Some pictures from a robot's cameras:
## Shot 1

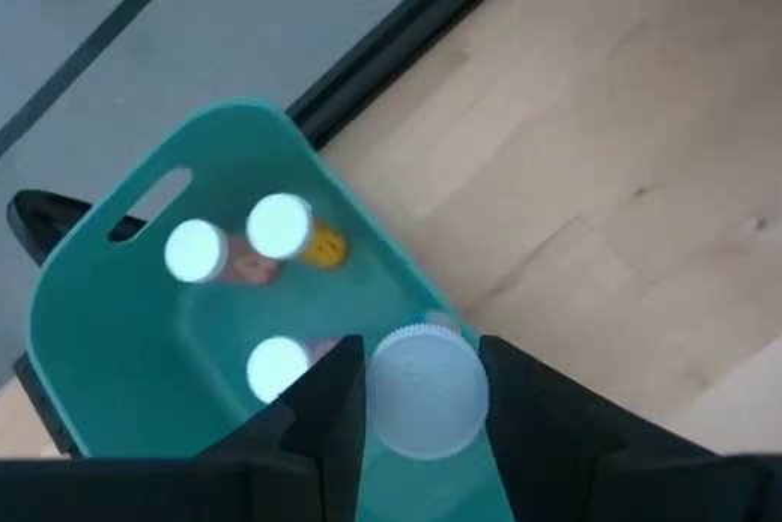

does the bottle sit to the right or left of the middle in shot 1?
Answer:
Left
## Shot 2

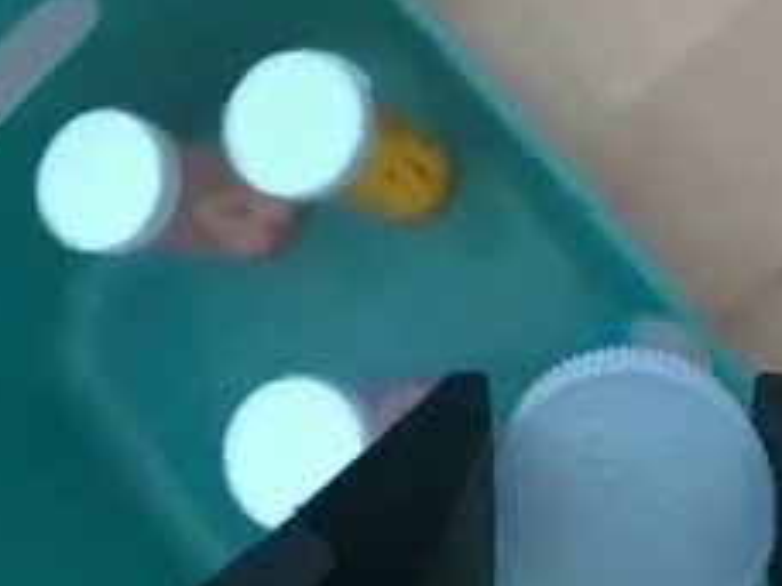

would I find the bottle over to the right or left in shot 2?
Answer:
Left
